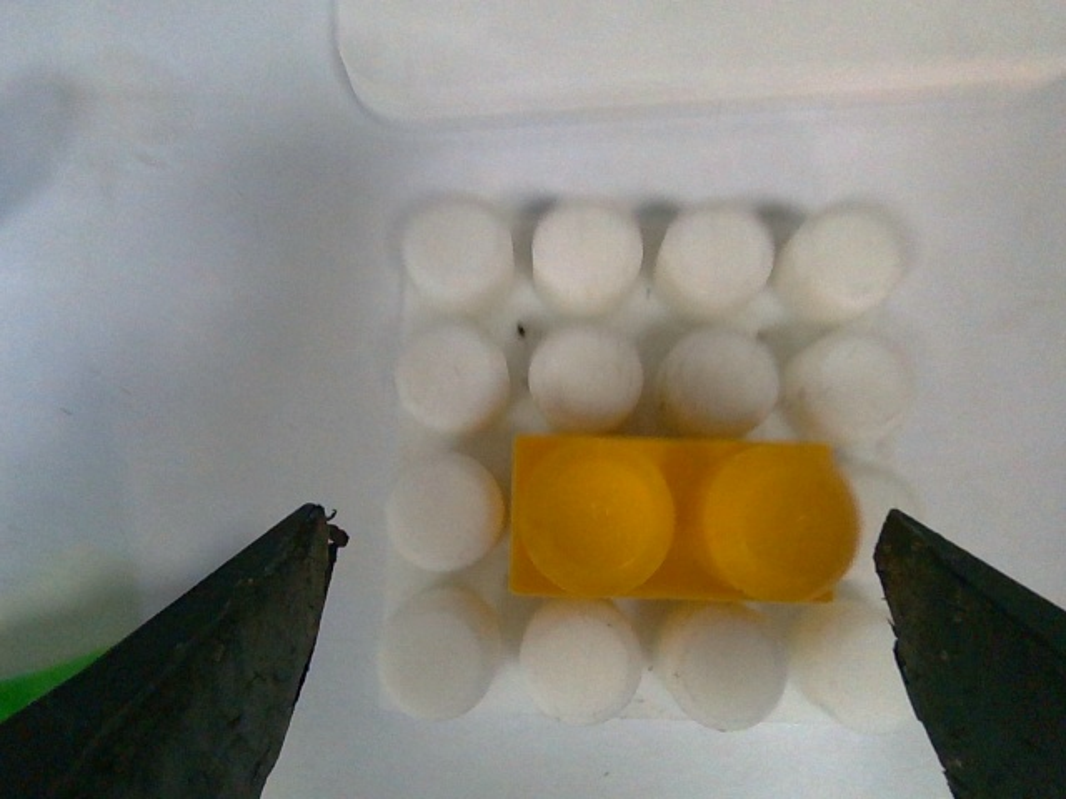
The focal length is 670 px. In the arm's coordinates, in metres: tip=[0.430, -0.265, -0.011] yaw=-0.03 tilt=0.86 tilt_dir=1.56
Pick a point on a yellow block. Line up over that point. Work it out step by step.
Yellow block: at (675, 518)
Going straight down, the gripper lands at: (592, 540)
Offset right in the image ≈ 0.016 m
Offset up in the image ≈ 0.005 m
Image right, in the arm's axes = (cos(yaw), sin(yaw)) = (cos(-0.03), sin(-0.03)) = (1.000, -0.030)
Image up, in the arm's axes = (-sin(yaw), cos(yaw)) = (0.030, 1.000)
Move = offset right · image right + offset up · image up = 0.016 · (1.000, -0.030) + 0.005 · (0.030, 1.000) = (0.016, 0.005) m
Goal = tip + move = (0.430, -0.265) + (0.016, 0.005) = (0.446, -0.260) m
Distance to move = √(0.016² + 0.005²) = 0.017 m
Lined up already (within 0.02 m)? 0.017 < 0.02, so yes
